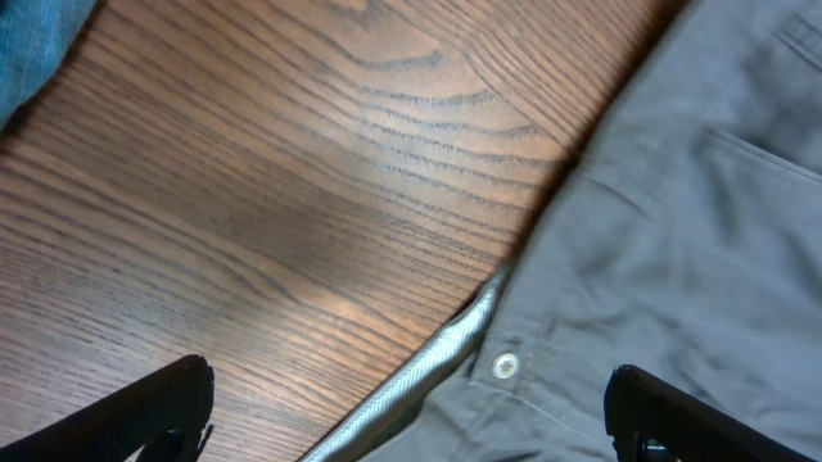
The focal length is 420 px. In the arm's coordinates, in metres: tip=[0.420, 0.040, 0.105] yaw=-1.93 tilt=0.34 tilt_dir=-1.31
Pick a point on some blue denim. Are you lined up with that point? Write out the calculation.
Blue denim: at (41, 23)
Where the gripper would land: (344, 243)
Offset right in the picture ~ -0.095 m
Offset up in the picture ~ 0.086 m
Picture right, in the arm's axes = (cos(yaw), sin(yaw)) = (cos(-1.93), sin(-1.93)) = (-0.352, -0.936)
Picture up, in the arm's axes = (-sin(yaw), cos(yaw)) = (0.936, -0.352)
Move = offset right * picture right + offset up * picture up = -0.095 * (-0.352, -0.936) + 0.086 * (0.936, -0.352) = (0.114, 0.059) m
Goal = tip + move = (0.420, 0.040) + (0.114, 0.059) = (0.534, 0.099) m
Distance to move = sqrt(0.114**2 + 0.059**2) = 0.128 m
Lined up (within 0.02 m)? 0.128 >= 0.02, so no
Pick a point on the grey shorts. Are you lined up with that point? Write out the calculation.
Grey shorts: at (665, 281)
Where the gripper would land: (344, 243)
Offset right in the picture ~ 0.196 m
Offset up in the picture ~ -0.036 m
Picture right, in the arm's axes = (cos(yaw), sin(yaw)) = (cos(-1.93), sin(-1.93)) = (-0.352, -0.936)
Picture up, in the arm's axes = (-sin(yaw), cos(yaw)) = (0.936, -0.352)
Move = offset right * picture right + offset up * picture up = 0.196 * (-0.352, -0.936) + (-0.036) * (0.936, -0.352) = (-0.103, -0.171) m
Goal = tip + move = (0.420, 0.040) + (-0.103, -0.171) = (0.317, -0.131) m
Distance to move = sqrt((-0.103)**2 + (-0.171)**2) = 0.200 m
Lined up (within 0.02 m)? 0.200 >= 0.02, so no
